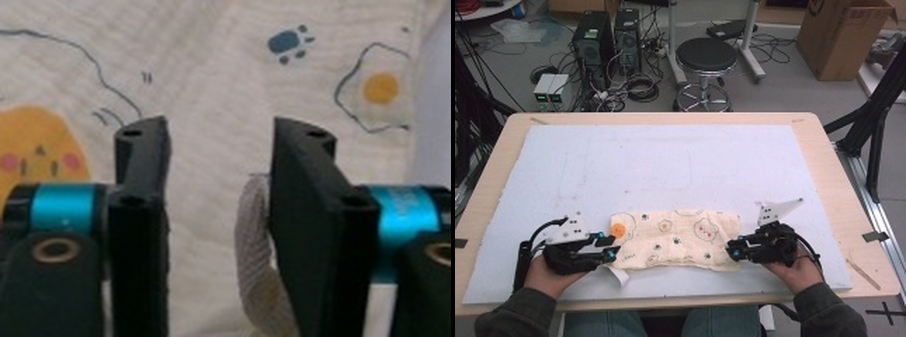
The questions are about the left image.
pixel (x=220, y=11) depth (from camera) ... 0.20 meters
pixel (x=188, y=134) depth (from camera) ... 0.17 meters
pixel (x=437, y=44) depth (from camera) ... 0.22 meters
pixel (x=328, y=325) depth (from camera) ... 0.08 meters
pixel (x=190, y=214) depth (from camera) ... 0.14 meters
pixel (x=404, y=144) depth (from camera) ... 0.17 meters
